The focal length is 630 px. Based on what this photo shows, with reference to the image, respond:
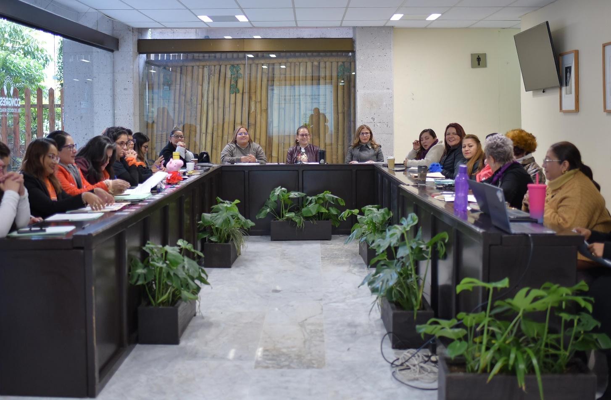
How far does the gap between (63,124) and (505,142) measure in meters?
6.30

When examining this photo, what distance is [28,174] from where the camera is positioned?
3.77 meters

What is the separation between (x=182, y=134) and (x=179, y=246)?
2833 mm

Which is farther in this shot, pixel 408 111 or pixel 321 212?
pixel 408 111

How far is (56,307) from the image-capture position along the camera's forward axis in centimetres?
289

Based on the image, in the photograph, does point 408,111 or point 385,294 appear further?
point 408,111

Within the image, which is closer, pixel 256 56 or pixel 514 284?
pixel 514 284

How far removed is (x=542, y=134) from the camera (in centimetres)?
815

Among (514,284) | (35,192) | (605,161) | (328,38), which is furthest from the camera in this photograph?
(328,38)

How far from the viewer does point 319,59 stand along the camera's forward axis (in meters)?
10.2

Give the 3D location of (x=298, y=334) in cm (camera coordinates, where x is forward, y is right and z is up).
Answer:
(399, -4, -86)

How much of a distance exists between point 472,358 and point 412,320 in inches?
44.0

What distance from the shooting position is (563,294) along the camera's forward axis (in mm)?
2418

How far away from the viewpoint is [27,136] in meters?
7.29

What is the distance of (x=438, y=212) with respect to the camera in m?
3.62

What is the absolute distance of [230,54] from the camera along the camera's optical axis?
1018cm

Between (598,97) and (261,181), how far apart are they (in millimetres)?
3917

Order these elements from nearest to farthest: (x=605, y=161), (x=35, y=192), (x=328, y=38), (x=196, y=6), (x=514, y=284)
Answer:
1. (x=514, y=284)
2. (x=35, y=192)
3. (x=605, y=161)
4. (x=196, y=6)
5. (x=328, y=38)

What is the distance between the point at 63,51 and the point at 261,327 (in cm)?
583

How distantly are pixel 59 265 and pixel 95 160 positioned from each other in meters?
2.34

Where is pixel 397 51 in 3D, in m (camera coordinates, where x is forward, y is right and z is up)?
(9.94, 1.45, 2.34)

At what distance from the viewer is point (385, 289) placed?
351cm

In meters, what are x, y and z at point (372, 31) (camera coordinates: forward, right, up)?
(9.82, 1.04, 2.63)
